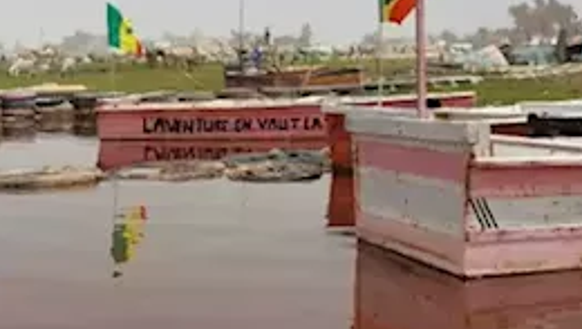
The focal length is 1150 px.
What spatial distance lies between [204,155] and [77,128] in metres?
11.7

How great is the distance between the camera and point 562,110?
619 inches

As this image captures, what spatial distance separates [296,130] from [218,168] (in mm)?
6578

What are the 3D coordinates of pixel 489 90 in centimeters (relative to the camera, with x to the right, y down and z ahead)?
(521, -194, 3003)

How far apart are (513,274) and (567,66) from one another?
32.4 m

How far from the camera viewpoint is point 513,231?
893 centimetres

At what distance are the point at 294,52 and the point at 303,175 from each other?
6055 cm

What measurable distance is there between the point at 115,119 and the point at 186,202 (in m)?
10.6

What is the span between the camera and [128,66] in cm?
6173

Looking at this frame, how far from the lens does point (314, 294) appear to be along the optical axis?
364 inches

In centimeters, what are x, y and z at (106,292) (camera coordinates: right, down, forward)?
(-146, 102, 957)

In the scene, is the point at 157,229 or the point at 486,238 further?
the point at 157,229

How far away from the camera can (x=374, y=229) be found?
35.3 ft

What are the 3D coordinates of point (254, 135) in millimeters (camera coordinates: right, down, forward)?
(-770, -624, 24816)

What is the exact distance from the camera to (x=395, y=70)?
155 feet

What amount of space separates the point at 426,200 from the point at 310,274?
130 centimetres

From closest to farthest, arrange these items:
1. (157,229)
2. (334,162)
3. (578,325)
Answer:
(578,325), (157,229), (334,162)

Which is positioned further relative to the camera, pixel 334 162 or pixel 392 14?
pixel 334 162

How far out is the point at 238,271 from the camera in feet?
33.3

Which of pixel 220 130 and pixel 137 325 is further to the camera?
pixel 220 130

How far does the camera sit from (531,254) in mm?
9019

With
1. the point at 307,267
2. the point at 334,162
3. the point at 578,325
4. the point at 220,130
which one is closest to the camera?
the point at 578,325

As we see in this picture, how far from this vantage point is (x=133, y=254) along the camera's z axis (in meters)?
11.3
